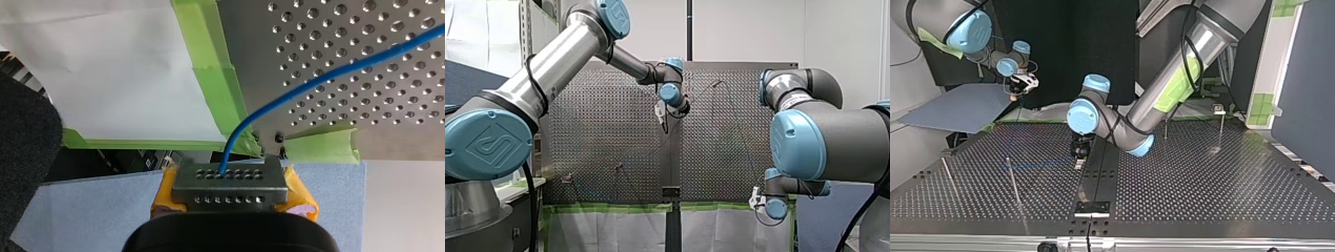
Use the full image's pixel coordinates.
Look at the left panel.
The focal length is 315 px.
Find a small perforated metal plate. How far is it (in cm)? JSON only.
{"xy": [231, 186], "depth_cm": 11.0}
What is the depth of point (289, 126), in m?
0.359
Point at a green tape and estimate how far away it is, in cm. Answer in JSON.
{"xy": [210, 68], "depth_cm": 31.7}
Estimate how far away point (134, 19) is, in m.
0.296
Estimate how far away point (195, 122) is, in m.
0.397
